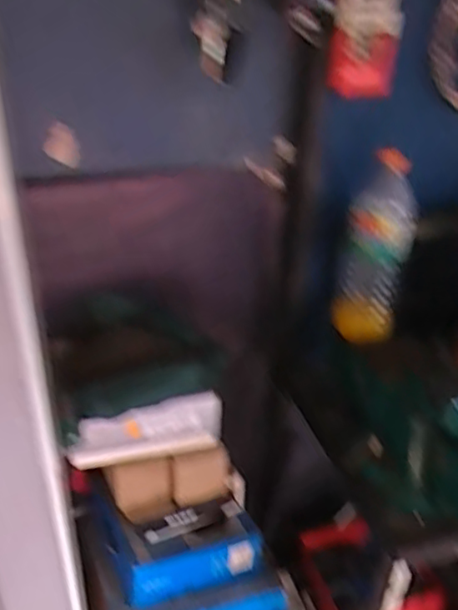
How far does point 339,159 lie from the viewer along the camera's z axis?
88.3 centimetres

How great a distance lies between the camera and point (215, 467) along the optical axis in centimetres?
87.2

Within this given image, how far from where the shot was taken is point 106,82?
2.501ft

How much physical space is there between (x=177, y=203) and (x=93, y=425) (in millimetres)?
343

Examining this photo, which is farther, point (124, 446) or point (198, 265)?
point (198, 265)

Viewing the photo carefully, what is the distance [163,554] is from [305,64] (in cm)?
68.8

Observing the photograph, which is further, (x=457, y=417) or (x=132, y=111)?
(x=132, y=111)

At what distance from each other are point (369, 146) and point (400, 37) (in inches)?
4.95

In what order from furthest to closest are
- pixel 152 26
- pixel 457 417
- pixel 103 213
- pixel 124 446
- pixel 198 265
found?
pixel 198 265 → pixel 103 213 → pixel 124 446 → pixel 152 26 → pixel 457 417

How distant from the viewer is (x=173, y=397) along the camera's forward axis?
0.81 metres

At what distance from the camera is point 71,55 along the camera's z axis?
2.207ft

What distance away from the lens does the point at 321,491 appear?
3.814 ft

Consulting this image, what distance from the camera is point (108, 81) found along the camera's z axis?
76.0cm

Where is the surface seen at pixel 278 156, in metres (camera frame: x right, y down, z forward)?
(0.066, -0.196, 0.914)

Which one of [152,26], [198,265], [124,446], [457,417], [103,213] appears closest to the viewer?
[457,417]

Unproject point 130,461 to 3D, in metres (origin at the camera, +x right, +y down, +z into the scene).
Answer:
(-0.133, 0.212, 0.828)

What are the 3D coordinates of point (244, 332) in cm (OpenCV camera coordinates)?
(2.4, 5.0, 106.1)

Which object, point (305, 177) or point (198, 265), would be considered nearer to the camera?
point (305, 177)

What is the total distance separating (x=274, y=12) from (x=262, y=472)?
75.6cm

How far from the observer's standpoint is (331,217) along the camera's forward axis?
3.085ft

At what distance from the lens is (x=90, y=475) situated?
1.06 metres

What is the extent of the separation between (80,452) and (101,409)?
0.07m

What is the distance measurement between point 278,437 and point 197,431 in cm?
34.2
